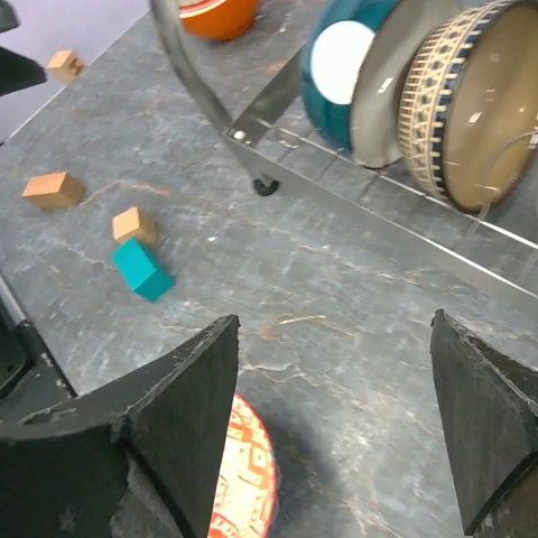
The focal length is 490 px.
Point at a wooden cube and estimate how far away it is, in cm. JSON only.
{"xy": [132, 224], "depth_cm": 40.8}
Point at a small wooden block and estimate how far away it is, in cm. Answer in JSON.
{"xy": [53, 191], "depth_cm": 47.0}
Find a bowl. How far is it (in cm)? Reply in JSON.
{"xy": [479, 90], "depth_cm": 27.5}
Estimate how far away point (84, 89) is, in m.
0.586
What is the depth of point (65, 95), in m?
0.593
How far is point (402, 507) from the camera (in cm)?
26.8
